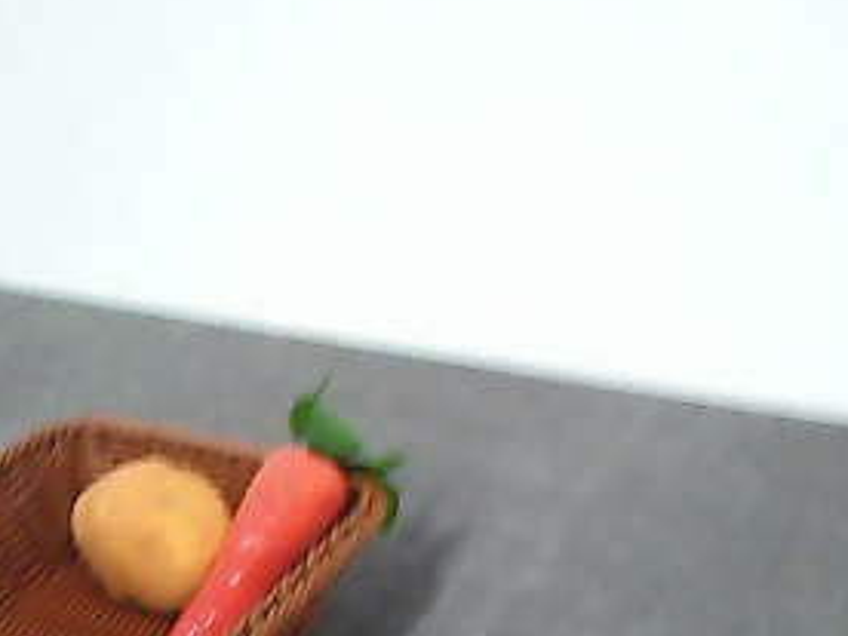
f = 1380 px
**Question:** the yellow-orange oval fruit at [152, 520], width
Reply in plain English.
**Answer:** The estimated width of the yellow-orange oval fruit at [152, 520] is 6.2 cm.

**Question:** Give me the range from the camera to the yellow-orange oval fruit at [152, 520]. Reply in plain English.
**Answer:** Seen from the camera, the yellow-orange oval fruit at [152, 520] lies at a depth of 59.3 cm.

